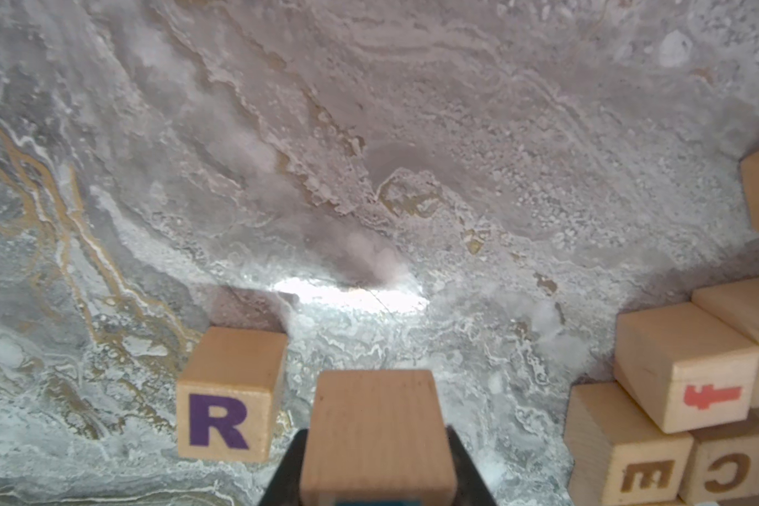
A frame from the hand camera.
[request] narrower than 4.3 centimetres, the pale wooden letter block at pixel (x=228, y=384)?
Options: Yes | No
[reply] Yes
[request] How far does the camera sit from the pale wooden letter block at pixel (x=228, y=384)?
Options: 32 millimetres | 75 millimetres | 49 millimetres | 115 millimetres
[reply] 115 millimetres
